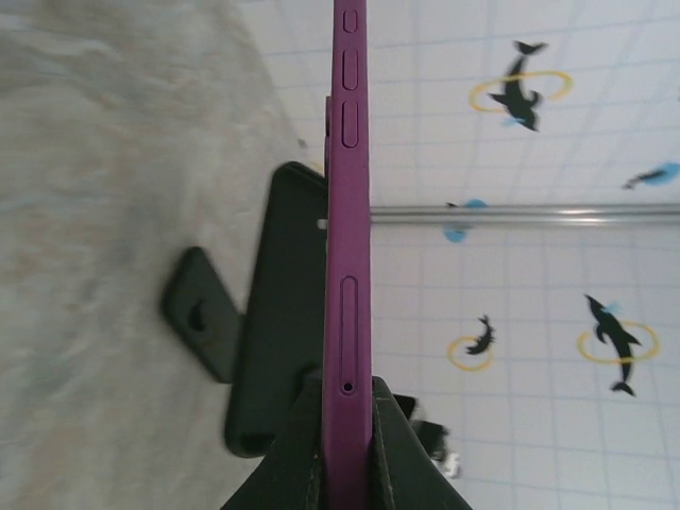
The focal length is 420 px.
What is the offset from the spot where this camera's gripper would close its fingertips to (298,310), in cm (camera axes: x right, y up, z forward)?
(-2.3, 0.5, 12.4)

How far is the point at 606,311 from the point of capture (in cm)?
78.9

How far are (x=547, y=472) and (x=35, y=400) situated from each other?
78.2 cm

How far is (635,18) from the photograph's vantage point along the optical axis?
0.46 metres

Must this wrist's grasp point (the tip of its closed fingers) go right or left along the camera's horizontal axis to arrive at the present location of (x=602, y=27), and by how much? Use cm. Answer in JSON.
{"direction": "right", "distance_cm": 30.0}

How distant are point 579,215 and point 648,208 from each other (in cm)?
12.5

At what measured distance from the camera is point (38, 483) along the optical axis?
233 millimetres

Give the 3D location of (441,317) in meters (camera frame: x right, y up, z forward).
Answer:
(0.208, -0.122, 0.846)

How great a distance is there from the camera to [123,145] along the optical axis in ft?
0.96

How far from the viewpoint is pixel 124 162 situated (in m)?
0.29

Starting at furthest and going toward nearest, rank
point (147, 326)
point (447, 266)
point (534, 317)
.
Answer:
point (447, 266), point (534, 317), point (147, 326)

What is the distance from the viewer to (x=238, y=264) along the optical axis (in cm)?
47.2

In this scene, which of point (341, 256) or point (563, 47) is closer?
point (341, 256)

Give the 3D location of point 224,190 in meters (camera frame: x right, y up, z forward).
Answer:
(-0.120, 0.070, 0.439)

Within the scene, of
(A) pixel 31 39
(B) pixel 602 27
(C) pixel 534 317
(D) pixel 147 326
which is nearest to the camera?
(A) pixel 31 39

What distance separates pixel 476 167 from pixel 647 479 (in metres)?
0.60

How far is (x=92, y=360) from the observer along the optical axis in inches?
10.59

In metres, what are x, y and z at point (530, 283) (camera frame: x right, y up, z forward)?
(0.386, -0.052, 0.835)

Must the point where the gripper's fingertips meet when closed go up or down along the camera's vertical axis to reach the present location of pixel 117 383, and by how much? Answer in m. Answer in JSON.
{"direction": "down", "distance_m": 0.056}

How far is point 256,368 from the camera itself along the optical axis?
196mm

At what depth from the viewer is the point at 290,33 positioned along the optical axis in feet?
1.68

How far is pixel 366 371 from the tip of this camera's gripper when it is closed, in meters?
0.03

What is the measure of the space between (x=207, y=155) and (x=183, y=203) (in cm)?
6.5

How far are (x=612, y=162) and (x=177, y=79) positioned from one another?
696mm

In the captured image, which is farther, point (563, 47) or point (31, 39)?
point (563, 47)

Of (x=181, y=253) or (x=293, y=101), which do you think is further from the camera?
(x=293, y=101)

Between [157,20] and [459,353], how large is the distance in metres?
0.72
